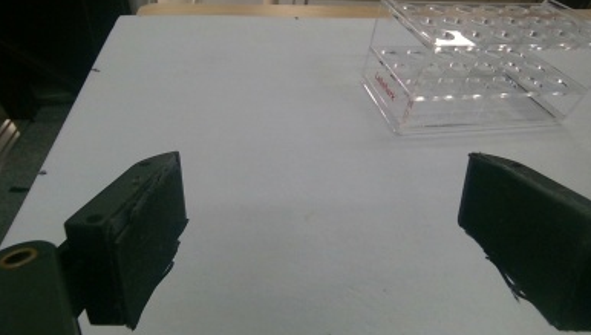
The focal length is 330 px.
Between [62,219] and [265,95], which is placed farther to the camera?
[265,95]

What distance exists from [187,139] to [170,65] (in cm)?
10.7

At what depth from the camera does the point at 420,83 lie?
8.98 inches

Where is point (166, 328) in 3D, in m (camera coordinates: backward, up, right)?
(-0.137, -0.067, -0.054)

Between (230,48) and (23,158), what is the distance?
3.429 feet

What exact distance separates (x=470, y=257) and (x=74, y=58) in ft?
4.423

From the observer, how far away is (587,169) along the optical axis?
0.798ft

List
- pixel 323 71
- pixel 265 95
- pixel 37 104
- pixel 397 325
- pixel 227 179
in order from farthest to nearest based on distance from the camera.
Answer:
pixel 37 104
pixel 323 71
pixel 265 95
pixel 227 179
pixel 397 325

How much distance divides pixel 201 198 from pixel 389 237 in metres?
0.107

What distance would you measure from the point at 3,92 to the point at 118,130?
1.161 m

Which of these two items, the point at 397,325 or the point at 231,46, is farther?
the point at 231,46

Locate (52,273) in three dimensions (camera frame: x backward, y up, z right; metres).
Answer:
(-0.055, -0.018, -0.041)

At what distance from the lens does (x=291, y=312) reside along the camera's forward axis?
14.8cm

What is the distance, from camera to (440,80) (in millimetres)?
231

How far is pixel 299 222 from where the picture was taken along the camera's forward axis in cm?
18.3

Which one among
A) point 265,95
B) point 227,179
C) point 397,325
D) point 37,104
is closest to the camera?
point 397,325

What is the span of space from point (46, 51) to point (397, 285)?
53.04 inches

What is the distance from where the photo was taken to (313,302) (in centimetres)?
15.3

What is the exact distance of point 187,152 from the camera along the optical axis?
0.214 meters

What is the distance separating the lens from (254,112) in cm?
25.2

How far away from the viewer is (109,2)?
1.132 m

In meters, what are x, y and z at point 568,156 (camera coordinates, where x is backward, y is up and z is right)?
(-0.252, 0.008, 0.205)

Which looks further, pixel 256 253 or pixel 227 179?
pixel 227 179
